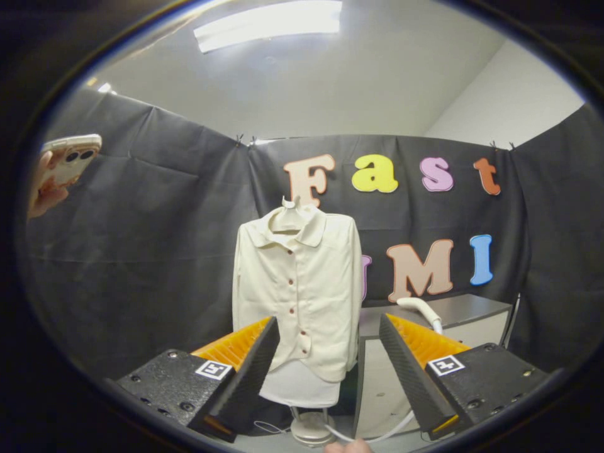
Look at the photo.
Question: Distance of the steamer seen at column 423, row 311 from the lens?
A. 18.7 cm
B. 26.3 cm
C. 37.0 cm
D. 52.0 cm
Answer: D.

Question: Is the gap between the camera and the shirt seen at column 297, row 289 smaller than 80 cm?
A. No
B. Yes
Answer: B.

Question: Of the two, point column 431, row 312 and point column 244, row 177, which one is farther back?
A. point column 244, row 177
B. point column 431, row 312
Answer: A.

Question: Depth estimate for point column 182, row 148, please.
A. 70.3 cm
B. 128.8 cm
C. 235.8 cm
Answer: A.

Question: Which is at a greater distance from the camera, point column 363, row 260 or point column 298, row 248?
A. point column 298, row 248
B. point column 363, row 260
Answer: B.

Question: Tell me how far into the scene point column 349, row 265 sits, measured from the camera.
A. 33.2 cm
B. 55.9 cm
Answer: B.

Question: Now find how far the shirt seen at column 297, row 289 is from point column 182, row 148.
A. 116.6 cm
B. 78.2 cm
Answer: B.

